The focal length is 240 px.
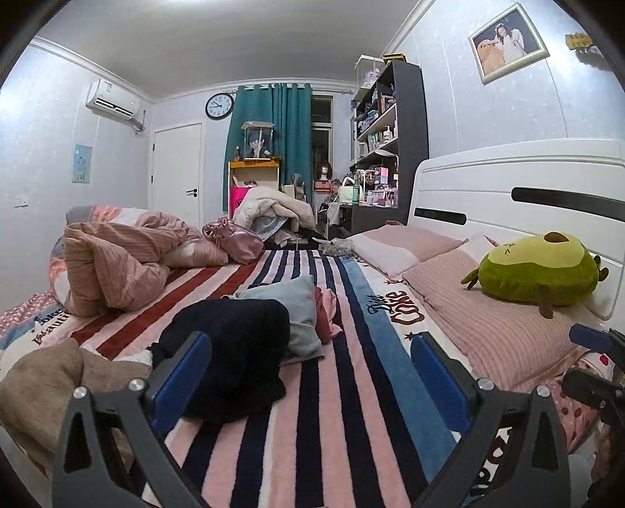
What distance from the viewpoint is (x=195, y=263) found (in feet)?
3.19

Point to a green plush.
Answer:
[539,274]

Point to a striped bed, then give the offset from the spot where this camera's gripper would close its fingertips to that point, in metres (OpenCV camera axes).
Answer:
[351,391], offset (0.066, 0.175, 0.221)

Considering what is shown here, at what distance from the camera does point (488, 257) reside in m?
0.51

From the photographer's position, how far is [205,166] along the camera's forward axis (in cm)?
282.2

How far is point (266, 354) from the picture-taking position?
1.140 ft

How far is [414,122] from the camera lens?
54.59 inches

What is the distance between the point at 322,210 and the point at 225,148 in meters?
1.59

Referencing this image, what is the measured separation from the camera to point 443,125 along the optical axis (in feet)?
3.96

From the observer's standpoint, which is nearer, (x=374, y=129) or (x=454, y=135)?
(x=454, y=135)

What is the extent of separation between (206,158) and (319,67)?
1.91 meters

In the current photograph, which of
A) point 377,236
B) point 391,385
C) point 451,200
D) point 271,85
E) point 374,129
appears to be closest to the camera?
point 391,385

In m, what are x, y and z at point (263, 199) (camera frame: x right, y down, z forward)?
(-0.379, -0.497, 1.784)

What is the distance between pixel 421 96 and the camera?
4.373 feet

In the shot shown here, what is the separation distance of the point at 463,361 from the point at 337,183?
9.118 ft

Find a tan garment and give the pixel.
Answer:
(58, 375)

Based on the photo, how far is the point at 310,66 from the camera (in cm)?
222.5

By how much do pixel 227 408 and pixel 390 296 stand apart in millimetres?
608

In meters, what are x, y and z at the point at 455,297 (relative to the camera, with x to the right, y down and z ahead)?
(0.375, 0.088, 0.541)

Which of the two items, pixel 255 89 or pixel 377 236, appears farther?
pixel 255 89
